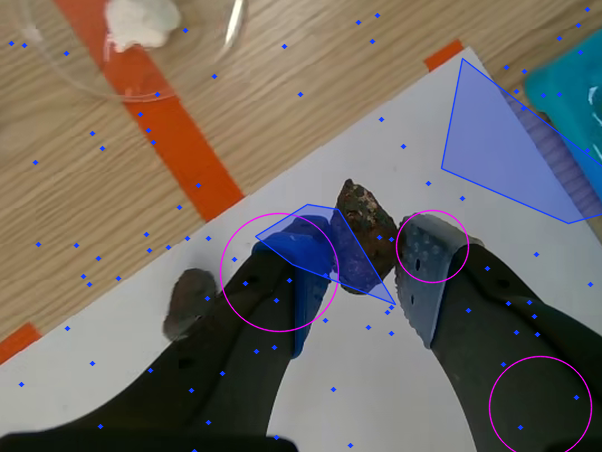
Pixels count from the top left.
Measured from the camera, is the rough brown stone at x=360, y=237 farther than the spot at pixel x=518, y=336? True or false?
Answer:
true
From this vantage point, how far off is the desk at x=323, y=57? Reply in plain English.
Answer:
That's 189 mm.
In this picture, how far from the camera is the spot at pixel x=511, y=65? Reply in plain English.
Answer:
The depth is 190 mm.
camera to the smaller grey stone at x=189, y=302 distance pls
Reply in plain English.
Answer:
Close to 166 mm.
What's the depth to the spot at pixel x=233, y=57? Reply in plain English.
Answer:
The spot at pixel x=233, y=57 sits about 189 mm away.
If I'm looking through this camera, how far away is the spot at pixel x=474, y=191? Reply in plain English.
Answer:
Looks like 187 mm.
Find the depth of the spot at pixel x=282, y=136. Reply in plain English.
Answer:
Close to 188 mm.
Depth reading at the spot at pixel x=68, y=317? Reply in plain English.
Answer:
185 mm.
